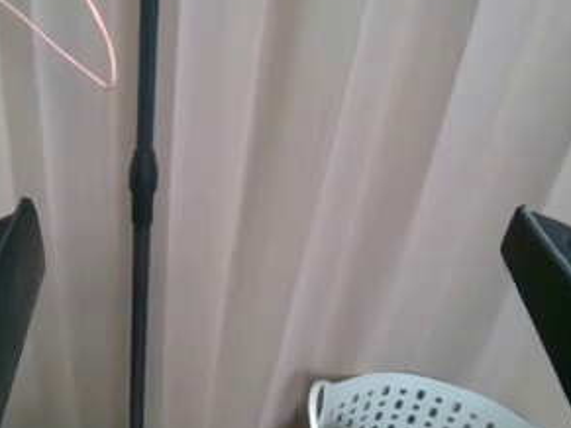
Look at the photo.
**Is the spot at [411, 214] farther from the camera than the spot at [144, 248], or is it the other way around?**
the spot at [411, 214]

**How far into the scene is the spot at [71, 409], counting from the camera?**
about 46.9 inches

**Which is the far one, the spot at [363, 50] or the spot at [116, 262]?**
the spot at [116, 262]

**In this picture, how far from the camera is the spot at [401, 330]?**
about 46.7 inches

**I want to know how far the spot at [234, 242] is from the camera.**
about 43.6 inches

